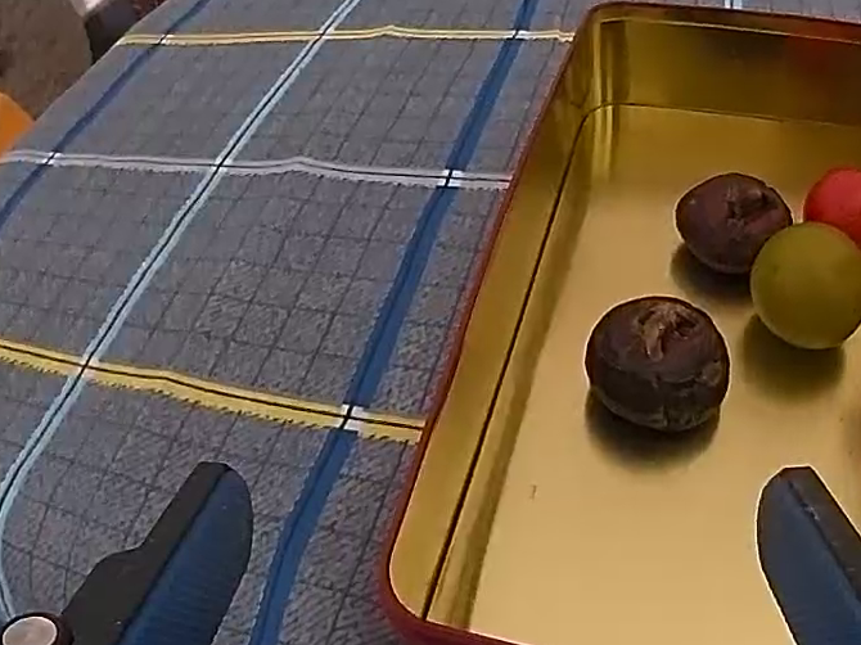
How far is the green fruit at x=807, y=280 located from the gold tray at x=572, y=536?
Options: 9.4 centimetres | 14.2 centimetres
Answer: 9.4 centimetres
Find the true width of the dark wrinkled fruit at x=658, y=368.
Options: 3.9 centimetres | 7.1 centimetres | 2.1 centimetres
Answer: 3.9 centimetres
The green fruit at x=807, y=280 is how far from the camera?
Options: 20.8 centimetres | 13.3 centimetres
Answer: 20.8 centimetres
